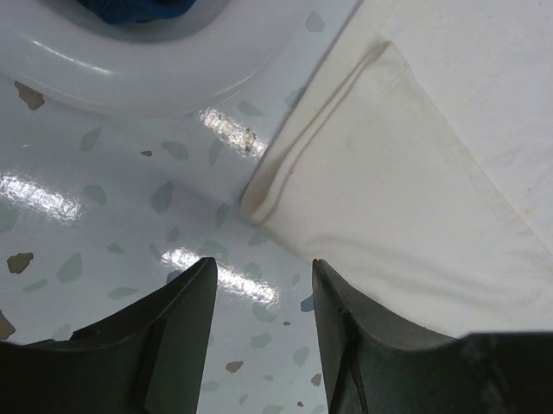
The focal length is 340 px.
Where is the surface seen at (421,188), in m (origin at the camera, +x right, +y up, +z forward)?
(0.095, 0.015, 0.230)

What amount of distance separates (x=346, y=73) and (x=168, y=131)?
0.339ft

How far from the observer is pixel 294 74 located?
7.11 inches

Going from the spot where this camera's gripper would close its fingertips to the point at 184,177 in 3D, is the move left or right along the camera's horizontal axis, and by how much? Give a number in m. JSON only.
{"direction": "left", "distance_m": 0.043}

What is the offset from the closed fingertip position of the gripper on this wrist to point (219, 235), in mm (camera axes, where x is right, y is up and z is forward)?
(-27, 10, 41)

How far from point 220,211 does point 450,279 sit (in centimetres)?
19.1

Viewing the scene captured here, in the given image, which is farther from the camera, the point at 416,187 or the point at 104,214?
the point at 416,187

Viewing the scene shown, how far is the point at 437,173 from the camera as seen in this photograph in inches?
9.13

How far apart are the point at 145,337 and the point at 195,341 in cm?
4.3

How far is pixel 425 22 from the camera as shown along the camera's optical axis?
7.85 inches

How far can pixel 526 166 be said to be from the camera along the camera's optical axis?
0.855 ft

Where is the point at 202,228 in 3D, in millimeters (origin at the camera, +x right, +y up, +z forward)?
(-44, -11, 185)

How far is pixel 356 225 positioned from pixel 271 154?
7.5cm

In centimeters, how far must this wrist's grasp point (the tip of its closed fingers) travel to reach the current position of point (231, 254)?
5.1

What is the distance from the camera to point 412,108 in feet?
0.69

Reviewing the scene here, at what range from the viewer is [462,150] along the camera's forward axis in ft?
0.77

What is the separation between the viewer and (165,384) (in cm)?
8.1

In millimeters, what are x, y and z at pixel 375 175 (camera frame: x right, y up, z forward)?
(59, 22, 214)

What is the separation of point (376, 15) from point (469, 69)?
0.258 ft

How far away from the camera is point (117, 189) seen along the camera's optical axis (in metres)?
0.17

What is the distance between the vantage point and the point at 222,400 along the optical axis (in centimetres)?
21.9

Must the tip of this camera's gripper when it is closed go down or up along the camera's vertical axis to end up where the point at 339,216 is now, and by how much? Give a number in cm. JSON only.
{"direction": "up", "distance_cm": 2.0}

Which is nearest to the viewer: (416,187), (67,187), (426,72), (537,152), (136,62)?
(136,62)

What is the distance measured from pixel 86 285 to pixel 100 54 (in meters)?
0.14

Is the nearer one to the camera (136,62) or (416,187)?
(136,62)

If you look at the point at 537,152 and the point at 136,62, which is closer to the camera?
the point at 136,62

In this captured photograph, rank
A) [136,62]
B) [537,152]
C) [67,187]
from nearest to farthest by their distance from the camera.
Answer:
[136,62]
[67,187]
[537,152]
